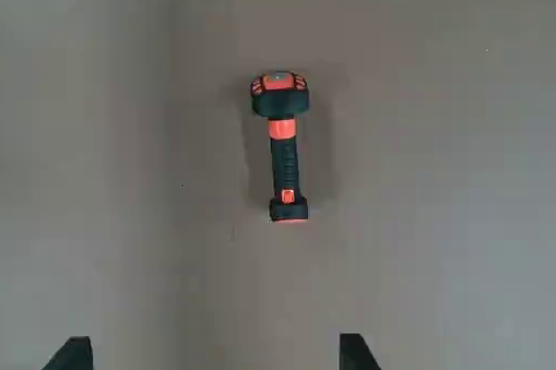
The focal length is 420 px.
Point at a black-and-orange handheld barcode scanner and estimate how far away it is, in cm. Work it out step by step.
Pixel: (279, 94)
Edge pixels: (280, 72), (280, 221)
Size in pixels = 221 - 72 = 149 px
Physical size ≈ 18.3 cm
Distance from the camera = focal length · physical size / size in pixels = 420 · 18.3 / 149 = 51.6 cm
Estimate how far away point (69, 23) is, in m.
0.582
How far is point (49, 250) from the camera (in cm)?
60.4
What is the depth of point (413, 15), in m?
0.544
